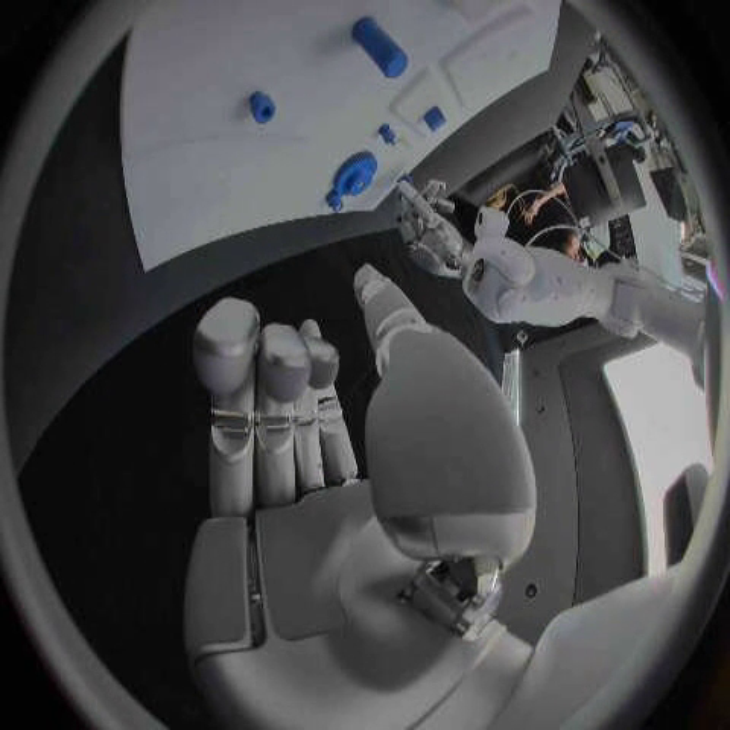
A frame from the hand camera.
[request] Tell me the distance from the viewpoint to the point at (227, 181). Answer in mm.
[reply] 122 millimeters.
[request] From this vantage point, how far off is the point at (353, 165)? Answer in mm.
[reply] 193 millimeters.
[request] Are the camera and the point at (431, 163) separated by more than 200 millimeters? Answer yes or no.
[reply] Yes.
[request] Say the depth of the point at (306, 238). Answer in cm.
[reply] 33.7 centimeters.
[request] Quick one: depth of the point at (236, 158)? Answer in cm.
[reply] 10.9 centimeters.
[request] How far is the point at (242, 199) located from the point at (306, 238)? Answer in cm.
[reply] 19.3 centimeters.
